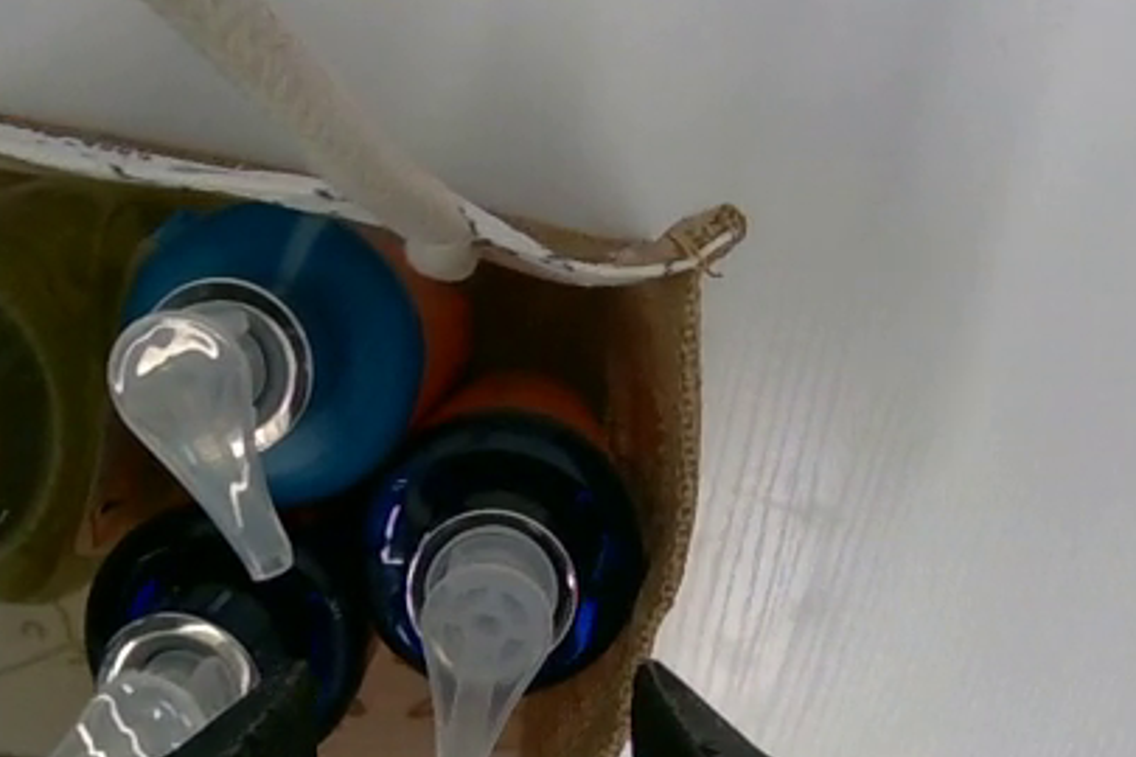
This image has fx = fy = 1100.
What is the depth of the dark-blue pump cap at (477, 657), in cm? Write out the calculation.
Real size ≈ 2.1 cm
Endpoints: (424, 665), (558, 646)
Size in the image = √((558 − 424)² + (665 − 646)²) = 135 px
Depth = focal length × real size / size in the image = 1100 × 2.1 / 135 = 17.1 cm
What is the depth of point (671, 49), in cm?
31.4
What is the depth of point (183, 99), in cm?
31.9
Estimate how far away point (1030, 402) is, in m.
0.33
